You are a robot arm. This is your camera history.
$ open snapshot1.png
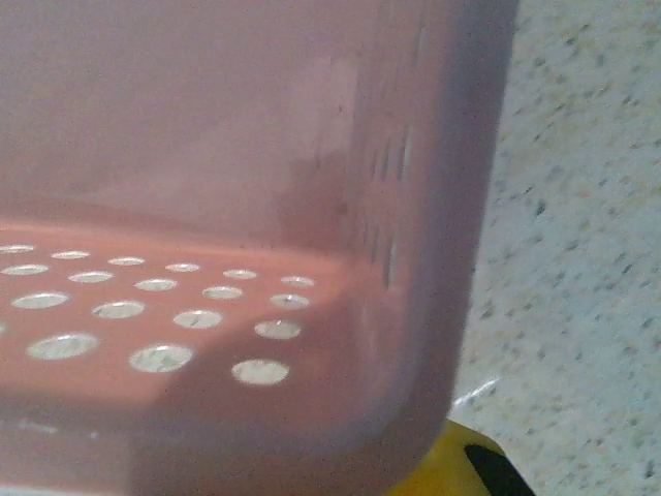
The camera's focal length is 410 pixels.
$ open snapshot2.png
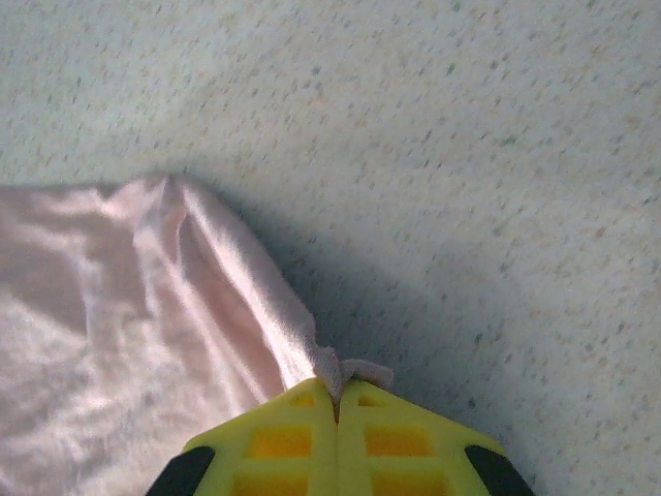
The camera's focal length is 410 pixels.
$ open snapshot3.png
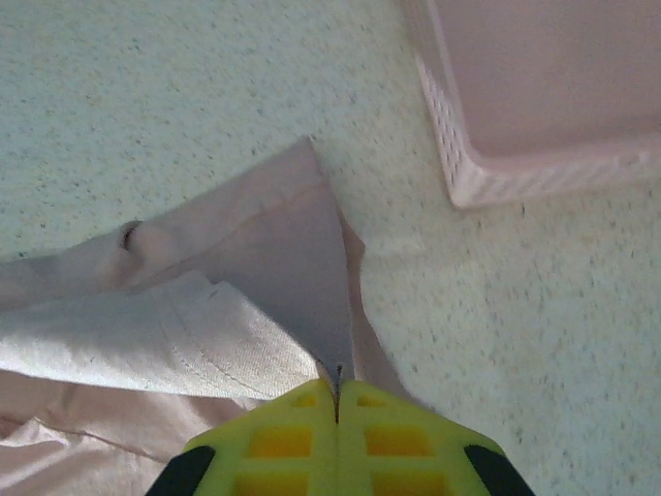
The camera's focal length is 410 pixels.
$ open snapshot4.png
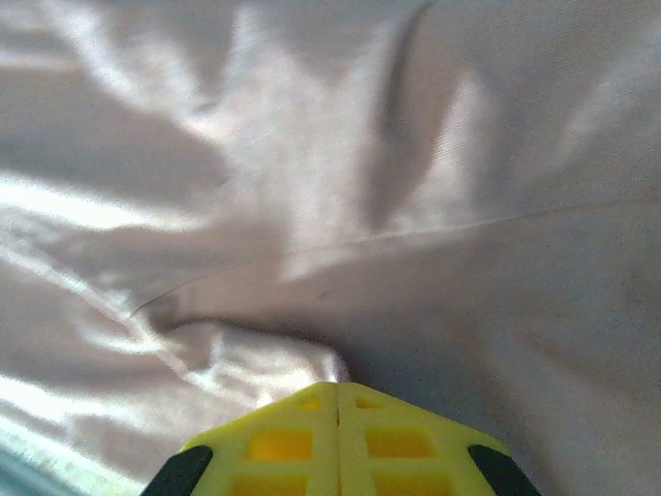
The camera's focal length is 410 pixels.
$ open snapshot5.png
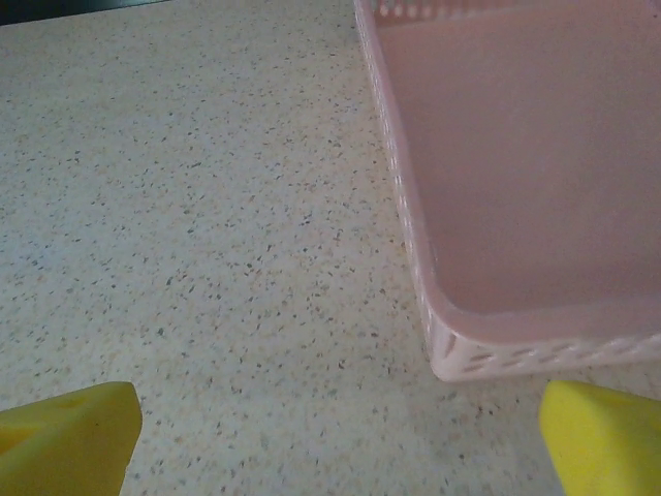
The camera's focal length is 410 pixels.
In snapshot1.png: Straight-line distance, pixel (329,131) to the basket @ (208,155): 3.7 cm.
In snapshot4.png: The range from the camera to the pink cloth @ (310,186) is 14.0 cm.
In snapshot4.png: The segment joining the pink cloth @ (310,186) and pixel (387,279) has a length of 4.2 cm.
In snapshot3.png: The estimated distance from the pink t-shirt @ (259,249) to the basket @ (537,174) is 17.8 cm.
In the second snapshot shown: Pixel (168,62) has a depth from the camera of 24.9 cm.
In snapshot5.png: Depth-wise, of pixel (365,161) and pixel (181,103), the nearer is pixel (365,161).
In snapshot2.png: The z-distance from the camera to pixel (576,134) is 18.5 cm.
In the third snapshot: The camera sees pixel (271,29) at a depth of 34.5 cm.
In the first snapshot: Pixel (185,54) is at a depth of 11.6 cm.
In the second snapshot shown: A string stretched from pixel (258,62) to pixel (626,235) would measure 20.8 cm.
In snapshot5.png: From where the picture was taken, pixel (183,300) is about 22.4 cm away.
